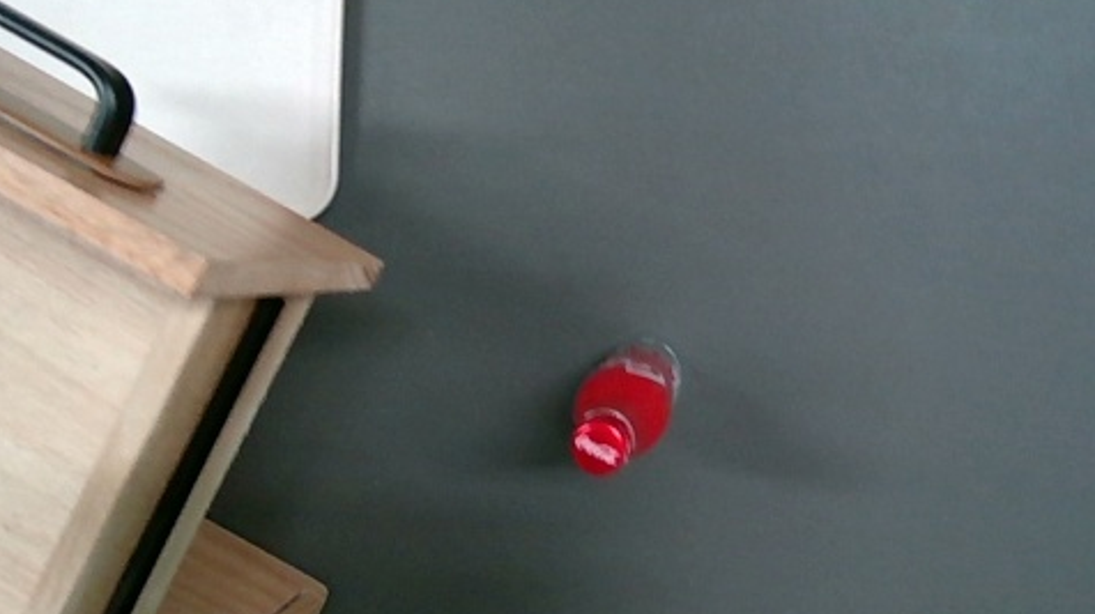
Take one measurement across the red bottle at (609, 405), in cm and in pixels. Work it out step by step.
Real size ~ 5.5 cm
Endpoints: (575, 397), (671, 421)
Apparent size = sqrt((671 - 575)**2 + (421 - 397)**2) = 99 px
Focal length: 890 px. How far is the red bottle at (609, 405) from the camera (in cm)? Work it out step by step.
Distance from the camera = focal length * real size / apparent size = 890 * 5.5 / 99 = 49.4 cm
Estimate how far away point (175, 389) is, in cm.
30.3
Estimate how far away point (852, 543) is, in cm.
61.6
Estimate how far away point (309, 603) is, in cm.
61.9
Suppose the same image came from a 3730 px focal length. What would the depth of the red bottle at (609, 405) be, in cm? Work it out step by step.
Distance from the camera = focal length * real size / apparent size = 3730 * 5.5 / 99 = 207.2 cm
